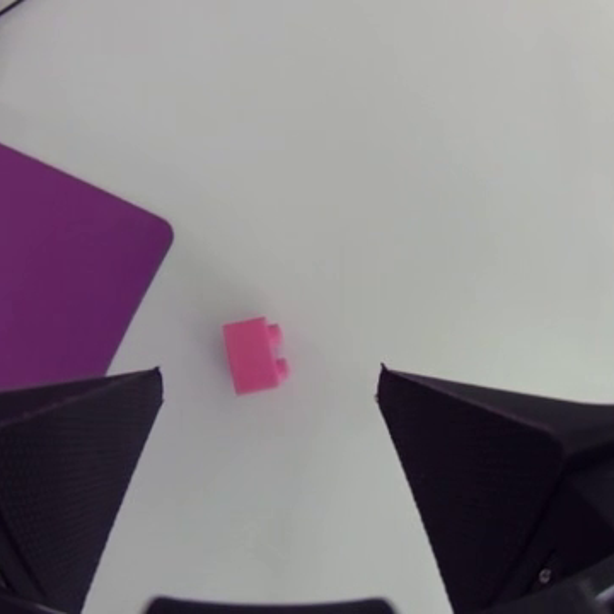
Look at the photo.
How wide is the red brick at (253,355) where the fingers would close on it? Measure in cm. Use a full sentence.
A grasp on the red brick at (253,355) requires a jaw opening of about 2.3 cm.

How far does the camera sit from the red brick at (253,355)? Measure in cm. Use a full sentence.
Seen from the camera, the red brick at (253,355) lies at a depth of 16.5 cm.

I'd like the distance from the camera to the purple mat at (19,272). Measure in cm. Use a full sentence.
The camera sees the purple mat at (19,272) at a depth of 21.8 cm.

